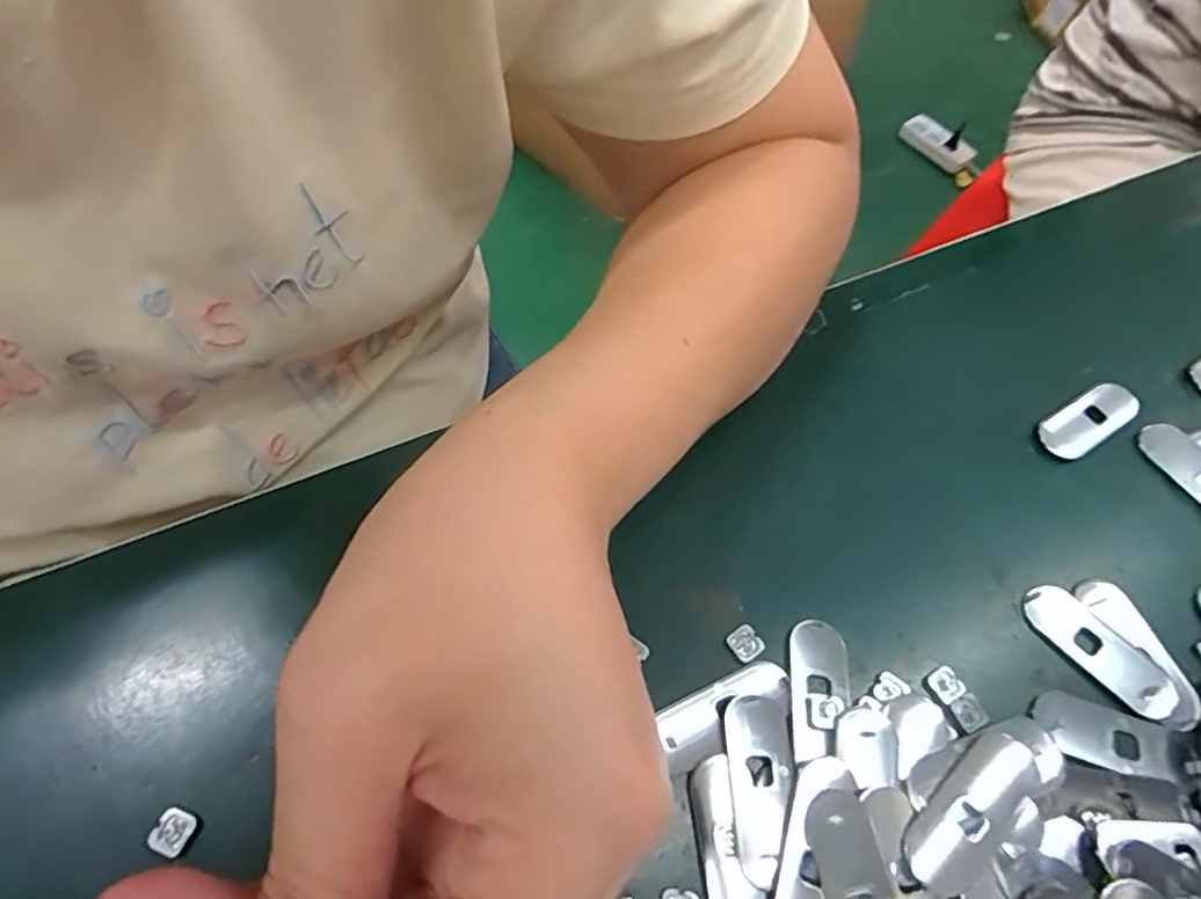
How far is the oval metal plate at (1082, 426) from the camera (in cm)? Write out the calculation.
Edge pixels: (1044, 450), (1131, 393)
Physical span ≈ 4.2 cm
Span in the image = √((1131 − 1044)² + (450 − 393)²) = 104 px
Focal length ≈ 650 px
Depth = focal length × physical span ÷ span in the image = 650 × 4.2 ÷ 104 = 26.2 cm
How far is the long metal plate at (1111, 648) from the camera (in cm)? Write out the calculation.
Edge pixels: (1040, 586), (1200, 721)
Physical span ≈ 7.1 cm
Span in the image = √((1200 − 1040)² + (721 − 586)²) = 209 px
Depth = focal length × physical span ÷ span in the image = 650 × 7.1 ÷ 209 = 22.1 cm
